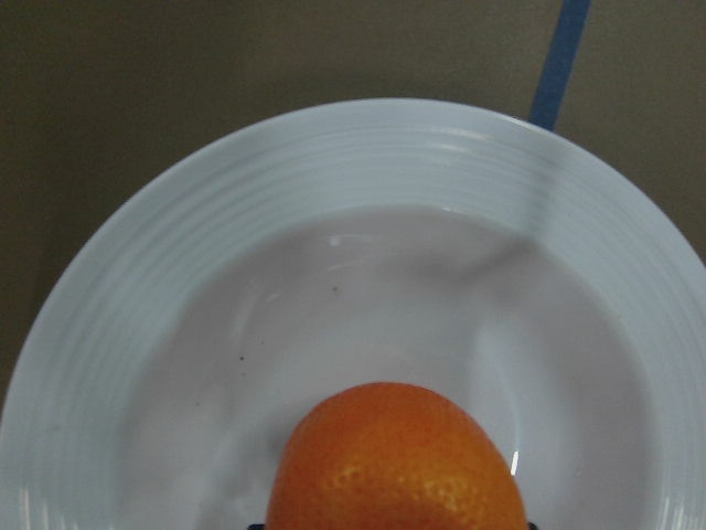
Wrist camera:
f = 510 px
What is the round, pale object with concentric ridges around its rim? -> A plate
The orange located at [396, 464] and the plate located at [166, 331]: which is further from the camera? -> the plate
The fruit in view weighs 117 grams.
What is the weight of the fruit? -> 117 grams
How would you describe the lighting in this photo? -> The lighting is dim, leaving the scene fairly dark.
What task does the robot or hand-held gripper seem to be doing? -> It seems to be picking up a piece of fruit or placing it on a dish.
